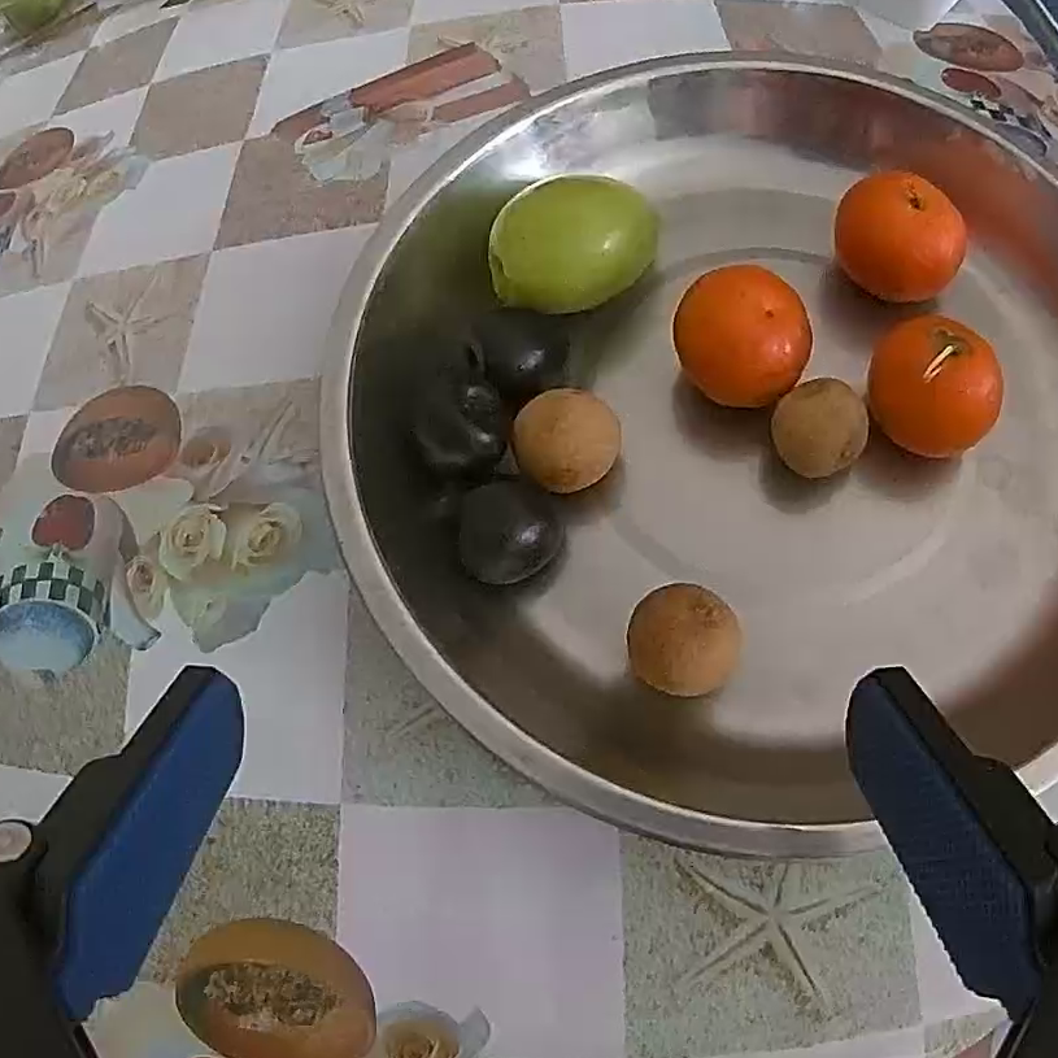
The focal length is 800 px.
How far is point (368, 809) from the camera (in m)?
0.18
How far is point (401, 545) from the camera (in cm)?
18.1
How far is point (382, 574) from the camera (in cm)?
17.0
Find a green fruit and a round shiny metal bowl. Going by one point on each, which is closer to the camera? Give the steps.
Green fruit: at (575, 240), depth ≈ 21.0 cm
Round shiny metal bowl: at (1030, 569), depth ≈ 18.1 cm
Compare the depths: 18.1 < 21.0
Closer: round shiny metal bowl
